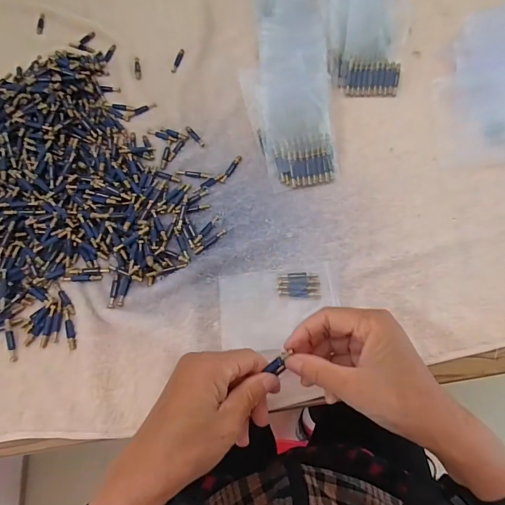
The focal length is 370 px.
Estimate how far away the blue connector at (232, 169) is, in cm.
41.6
